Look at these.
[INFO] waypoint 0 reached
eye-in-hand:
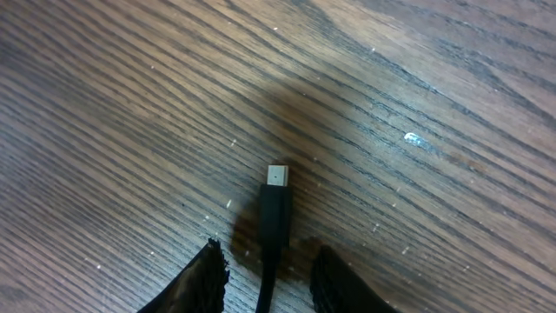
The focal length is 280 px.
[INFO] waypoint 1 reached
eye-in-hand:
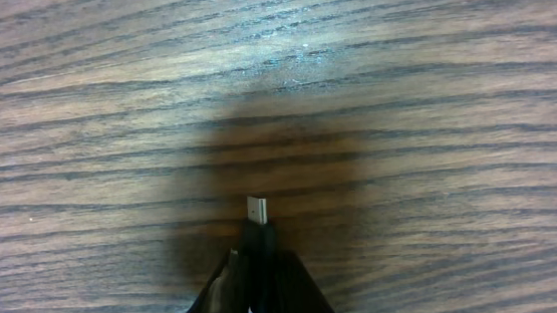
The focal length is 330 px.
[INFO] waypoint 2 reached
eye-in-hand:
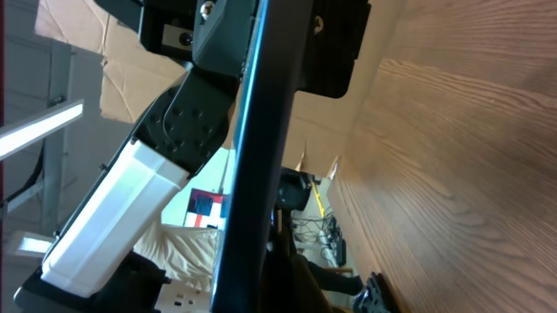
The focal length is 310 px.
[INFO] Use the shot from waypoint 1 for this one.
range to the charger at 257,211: 0.10m
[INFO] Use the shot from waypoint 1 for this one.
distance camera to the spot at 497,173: 0.10m
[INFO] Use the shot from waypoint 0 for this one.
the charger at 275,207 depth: 0.10m
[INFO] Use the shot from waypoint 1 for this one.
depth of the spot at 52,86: 0.09m
